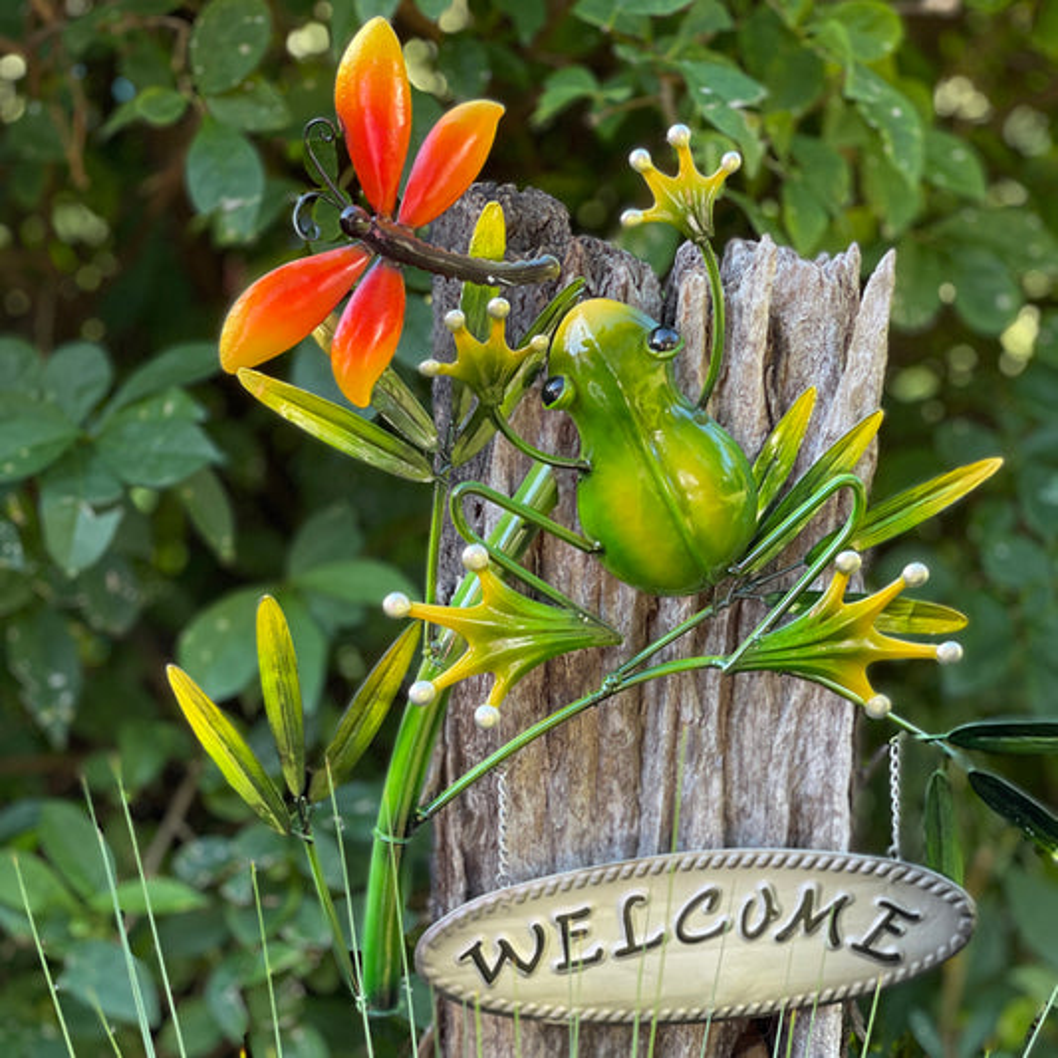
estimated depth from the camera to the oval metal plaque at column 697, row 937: 75 cm
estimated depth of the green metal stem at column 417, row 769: 75 cm
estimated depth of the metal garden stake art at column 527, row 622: 72 cm
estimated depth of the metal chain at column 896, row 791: 75 cm
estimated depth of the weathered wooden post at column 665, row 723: 77 cm
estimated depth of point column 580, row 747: 77 cm
